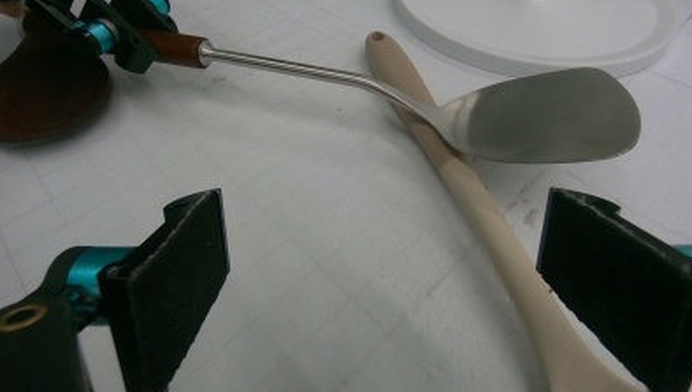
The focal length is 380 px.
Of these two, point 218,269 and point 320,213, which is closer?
point 218,269

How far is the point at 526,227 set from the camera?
0.574 ft

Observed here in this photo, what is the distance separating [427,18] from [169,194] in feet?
0.688

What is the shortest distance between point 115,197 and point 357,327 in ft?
0.438

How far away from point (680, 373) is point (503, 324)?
86 mm

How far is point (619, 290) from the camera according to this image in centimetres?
7.3

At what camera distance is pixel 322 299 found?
0.505 ft

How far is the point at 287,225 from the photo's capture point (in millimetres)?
175

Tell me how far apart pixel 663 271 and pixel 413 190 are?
4.99 inches

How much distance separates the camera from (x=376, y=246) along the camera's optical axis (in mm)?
169

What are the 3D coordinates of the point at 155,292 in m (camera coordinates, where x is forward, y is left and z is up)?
(0.066, 0.033, -0.017)

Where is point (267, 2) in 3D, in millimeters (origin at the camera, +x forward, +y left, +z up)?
(310, 64, 159)

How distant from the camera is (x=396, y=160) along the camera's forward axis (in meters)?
0.200

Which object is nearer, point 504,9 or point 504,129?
point 504,129

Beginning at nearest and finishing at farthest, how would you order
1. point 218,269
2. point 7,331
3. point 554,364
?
point 7,331, point 218,269, point 554,364

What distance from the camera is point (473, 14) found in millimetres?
275

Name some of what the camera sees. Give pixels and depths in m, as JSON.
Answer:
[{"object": "wooden spoon", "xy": [461, 174], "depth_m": 0.175}]

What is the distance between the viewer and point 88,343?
0.141 metres
